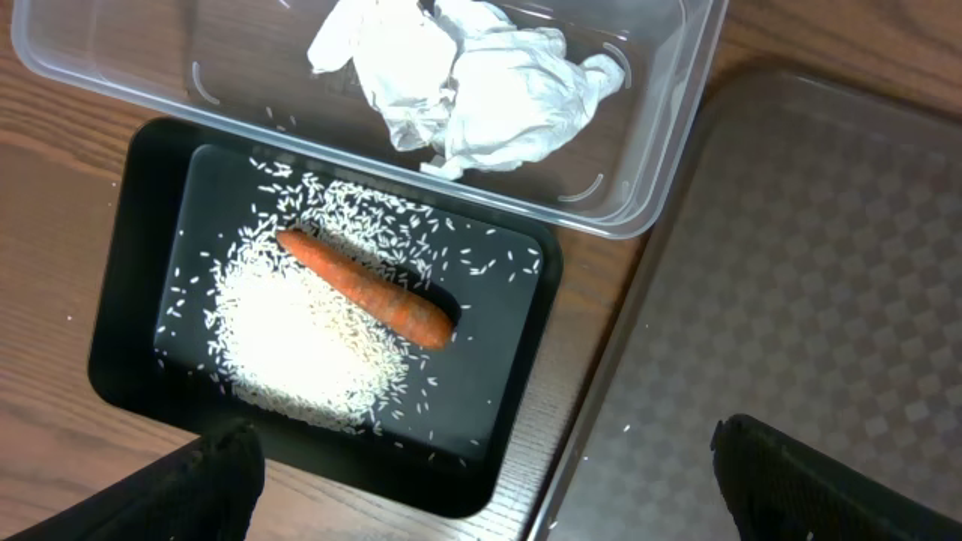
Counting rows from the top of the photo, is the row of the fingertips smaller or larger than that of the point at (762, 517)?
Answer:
smaller
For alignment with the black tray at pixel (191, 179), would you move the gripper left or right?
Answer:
left
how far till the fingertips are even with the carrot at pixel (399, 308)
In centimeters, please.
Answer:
18.8
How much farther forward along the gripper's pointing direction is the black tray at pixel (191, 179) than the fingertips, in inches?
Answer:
10.1
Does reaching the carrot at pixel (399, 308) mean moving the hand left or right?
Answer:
left
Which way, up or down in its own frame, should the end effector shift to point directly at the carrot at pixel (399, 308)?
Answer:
down
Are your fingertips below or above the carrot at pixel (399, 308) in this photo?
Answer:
below
